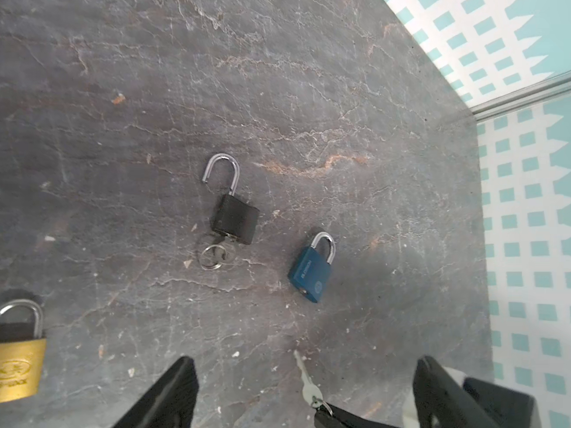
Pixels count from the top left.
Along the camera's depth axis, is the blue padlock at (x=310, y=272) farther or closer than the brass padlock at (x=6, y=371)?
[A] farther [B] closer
A
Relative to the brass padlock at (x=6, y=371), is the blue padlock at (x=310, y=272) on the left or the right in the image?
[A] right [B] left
A
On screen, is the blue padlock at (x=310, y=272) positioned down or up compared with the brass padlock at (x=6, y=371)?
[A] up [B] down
A
